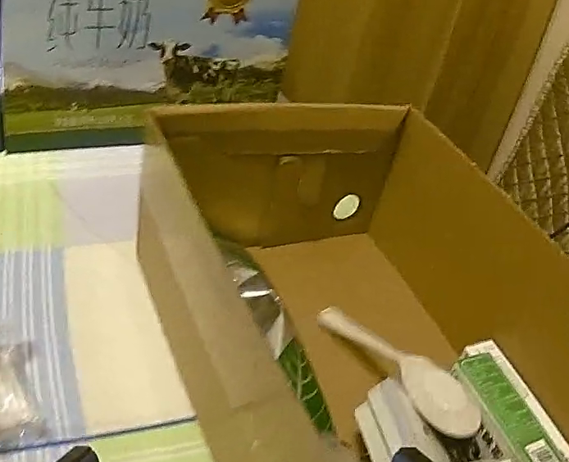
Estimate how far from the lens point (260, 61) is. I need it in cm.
about 58.3 cm
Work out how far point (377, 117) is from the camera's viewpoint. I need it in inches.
about 18.2 in
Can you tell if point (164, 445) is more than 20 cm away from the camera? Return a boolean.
true
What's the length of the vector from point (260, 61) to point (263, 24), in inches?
about 1.5 in
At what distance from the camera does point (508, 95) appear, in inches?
about 38.2 in
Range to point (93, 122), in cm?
about 55.4 cm
